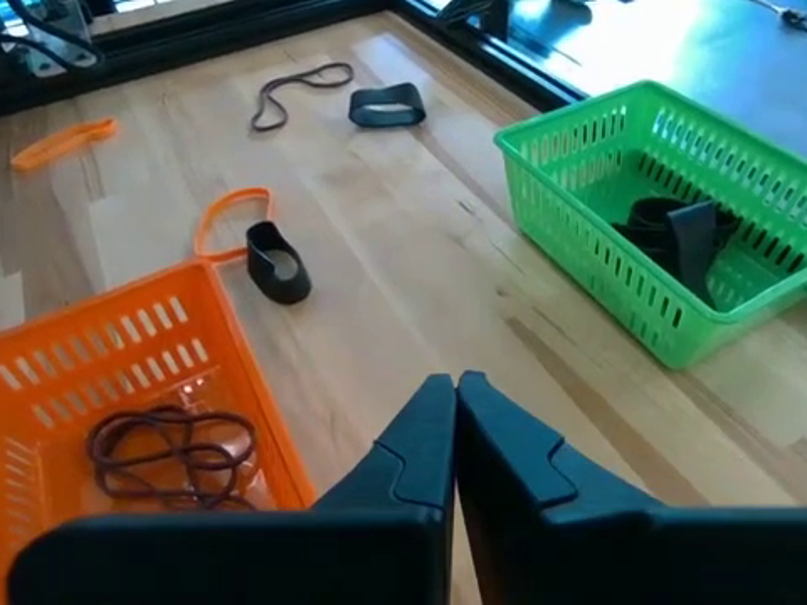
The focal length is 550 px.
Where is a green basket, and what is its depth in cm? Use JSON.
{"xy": [629, 145], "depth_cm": 33.3}
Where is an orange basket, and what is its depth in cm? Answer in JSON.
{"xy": [17, 394], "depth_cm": 22.5}
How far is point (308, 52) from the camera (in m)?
0.503
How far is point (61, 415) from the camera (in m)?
0.239
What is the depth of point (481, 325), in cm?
27.6
